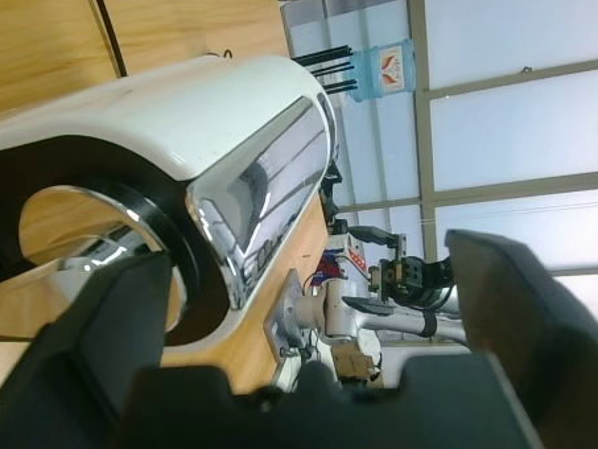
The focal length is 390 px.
* **camera-nearest of the surface at (479, 172) and the coffee machine at (199, 164):** coffee machine at (199, 164)
* **sensor-to-surface at (458, 115) distance (centimeters):** 242
* **distance from camera to the surface at (436, 171) (centimeters):** 255
* **estimated depth of the surface at (375, 152) (centimeters):** 262
* **viewer distance to the surface at (54, 42) (centimeters):** 34
* **nearer the camera, the surface at (190, 344) or the surface at (551, 159):** surface at (190, 344)
* **est. distance the surface at (458, 115) to the coffee machine at (199, 164) (centimeters):** 256
